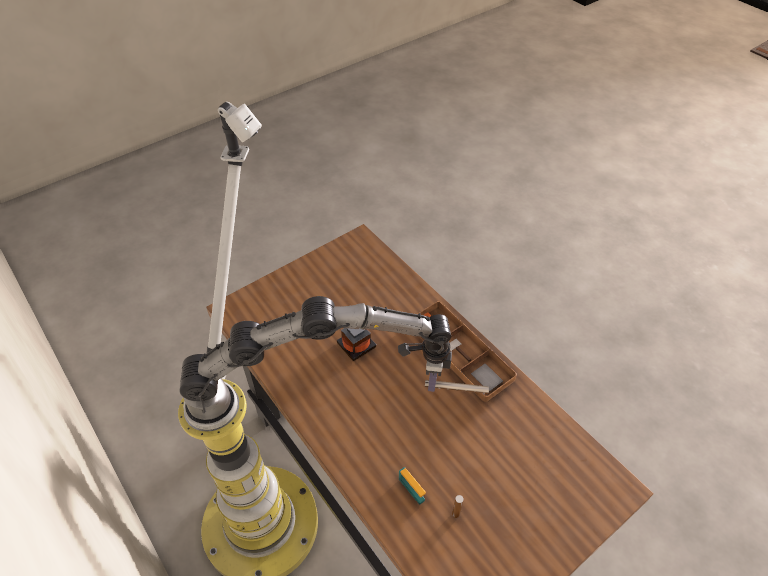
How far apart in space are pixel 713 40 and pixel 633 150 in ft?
5.340

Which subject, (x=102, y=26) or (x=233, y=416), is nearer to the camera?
(x=233, y=416)

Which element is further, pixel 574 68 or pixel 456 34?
pixel 456 34

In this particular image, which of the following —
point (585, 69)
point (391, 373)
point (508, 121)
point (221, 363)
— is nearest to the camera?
point (221, 363)

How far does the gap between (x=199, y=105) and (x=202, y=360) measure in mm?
2785

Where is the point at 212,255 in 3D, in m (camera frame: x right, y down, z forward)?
(-0.883, -0.167, 3.193)

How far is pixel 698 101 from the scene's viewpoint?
4106mm

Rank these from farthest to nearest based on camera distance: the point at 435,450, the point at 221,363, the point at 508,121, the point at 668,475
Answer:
the point at 508,121 → the point at 668,475 → the point at 435,450 → the point at 221,363

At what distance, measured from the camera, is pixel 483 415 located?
1797 millimetres

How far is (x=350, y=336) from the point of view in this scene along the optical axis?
74.39 inches

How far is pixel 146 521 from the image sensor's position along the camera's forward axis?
2.313 meters

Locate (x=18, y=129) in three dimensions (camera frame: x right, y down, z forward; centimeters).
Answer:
(-192.2, -83.3, 326.0)

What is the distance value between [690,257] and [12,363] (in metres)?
3.015

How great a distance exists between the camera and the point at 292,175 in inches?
142.01

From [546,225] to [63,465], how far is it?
8.579ft

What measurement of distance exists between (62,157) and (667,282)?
3327mm

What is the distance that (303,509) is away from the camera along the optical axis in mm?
2297

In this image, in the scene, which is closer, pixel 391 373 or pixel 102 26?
pixel 391 373

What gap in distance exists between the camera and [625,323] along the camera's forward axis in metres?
2.915

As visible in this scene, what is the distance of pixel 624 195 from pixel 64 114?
10.236 ft

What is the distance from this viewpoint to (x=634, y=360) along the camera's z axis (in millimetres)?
2781

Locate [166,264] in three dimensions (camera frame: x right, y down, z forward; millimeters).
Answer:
(-1106, -119, 3152)

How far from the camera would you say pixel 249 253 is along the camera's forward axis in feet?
10.508
